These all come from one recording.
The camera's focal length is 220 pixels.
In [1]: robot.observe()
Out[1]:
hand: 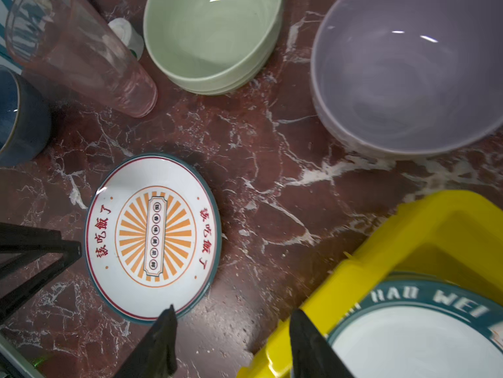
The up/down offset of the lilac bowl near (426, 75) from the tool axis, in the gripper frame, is 0.086 m up.
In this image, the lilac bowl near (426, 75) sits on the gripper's right.
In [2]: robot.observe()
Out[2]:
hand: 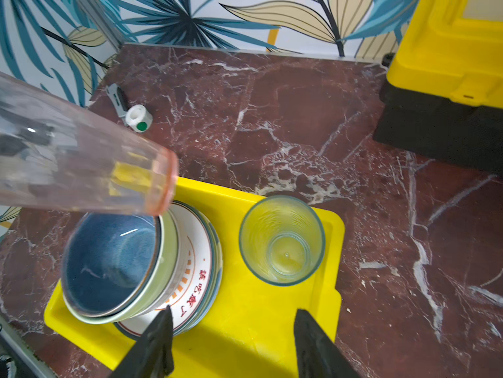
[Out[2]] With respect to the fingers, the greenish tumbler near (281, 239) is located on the right.
